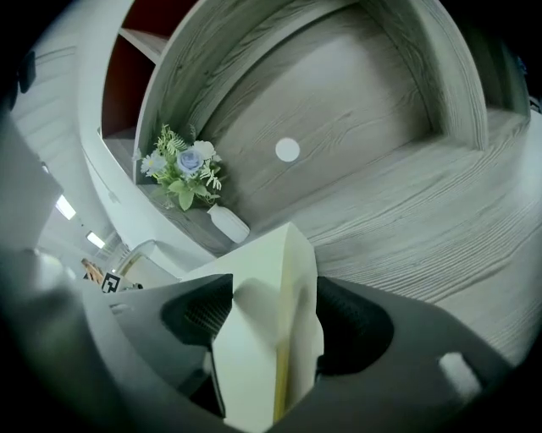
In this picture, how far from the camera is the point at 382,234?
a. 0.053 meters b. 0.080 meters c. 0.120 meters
c. 0.120 meters

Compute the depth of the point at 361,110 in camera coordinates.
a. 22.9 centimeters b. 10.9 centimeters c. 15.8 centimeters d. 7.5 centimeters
c. 15.8 centimeters

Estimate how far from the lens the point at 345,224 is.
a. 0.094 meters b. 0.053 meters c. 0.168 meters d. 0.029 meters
c. 0.168 meters

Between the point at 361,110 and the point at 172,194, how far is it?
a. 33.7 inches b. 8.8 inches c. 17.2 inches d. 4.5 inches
c. 17.2 inches

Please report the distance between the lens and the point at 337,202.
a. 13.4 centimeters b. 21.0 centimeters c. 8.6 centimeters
b. 21.0 centimeters

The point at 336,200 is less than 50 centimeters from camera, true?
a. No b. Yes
b. Yes

